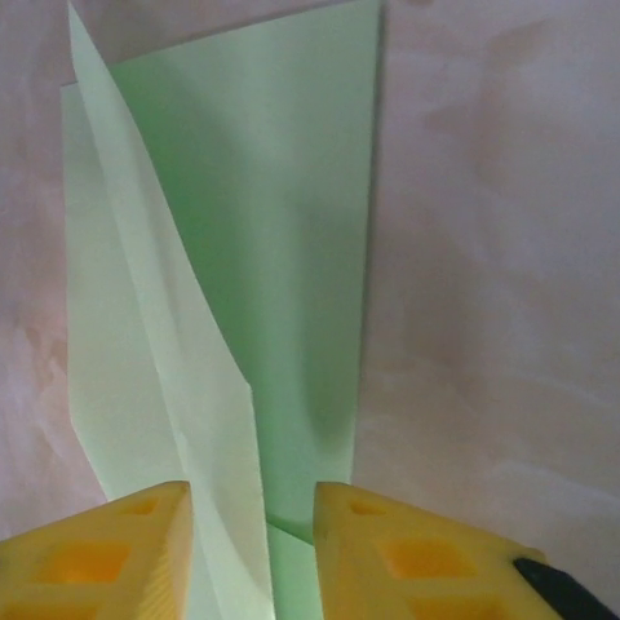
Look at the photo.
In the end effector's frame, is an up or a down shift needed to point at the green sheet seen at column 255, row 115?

up

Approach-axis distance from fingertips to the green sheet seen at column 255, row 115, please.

~4.0 centimeters

